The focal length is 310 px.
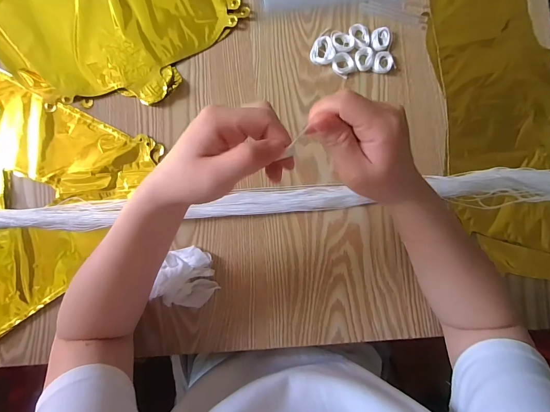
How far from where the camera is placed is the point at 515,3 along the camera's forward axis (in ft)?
1.40

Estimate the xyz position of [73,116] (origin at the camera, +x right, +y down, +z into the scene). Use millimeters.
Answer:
(-259, -114, 383)

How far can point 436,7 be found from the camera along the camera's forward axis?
0.43 metres

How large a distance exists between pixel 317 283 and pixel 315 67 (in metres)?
0.28

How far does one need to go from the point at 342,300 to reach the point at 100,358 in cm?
27.2

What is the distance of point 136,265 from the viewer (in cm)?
27.1

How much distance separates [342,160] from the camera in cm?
22.1

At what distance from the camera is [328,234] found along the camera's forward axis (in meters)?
0.40

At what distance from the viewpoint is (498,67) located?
16.19 inches

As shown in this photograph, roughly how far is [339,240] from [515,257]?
0.733 ft

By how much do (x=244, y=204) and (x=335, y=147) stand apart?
0.609ft

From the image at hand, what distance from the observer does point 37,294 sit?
1.222 ft

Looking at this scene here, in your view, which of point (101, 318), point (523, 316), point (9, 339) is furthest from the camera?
point (523, 316)

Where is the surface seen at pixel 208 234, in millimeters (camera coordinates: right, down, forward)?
(-85, 36, 386)

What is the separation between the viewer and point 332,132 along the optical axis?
21.4cm

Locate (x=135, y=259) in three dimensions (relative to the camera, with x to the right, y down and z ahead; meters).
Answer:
(-0.121, 0.047, 0.263)

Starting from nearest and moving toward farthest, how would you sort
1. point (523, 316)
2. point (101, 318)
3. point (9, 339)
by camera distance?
point (101, 318) → point (9, 339) → point (523, 316)

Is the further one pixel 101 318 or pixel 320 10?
pixel 320 10

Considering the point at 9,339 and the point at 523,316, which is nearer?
the point at 9,339

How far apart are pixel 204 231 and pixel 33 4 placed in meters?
0.38

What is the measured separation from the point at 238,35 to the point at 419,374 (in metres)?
0.60

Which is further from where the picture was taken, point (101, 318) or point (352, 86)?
point (352, 86)

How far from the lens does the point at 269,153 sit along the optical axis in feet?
0.65
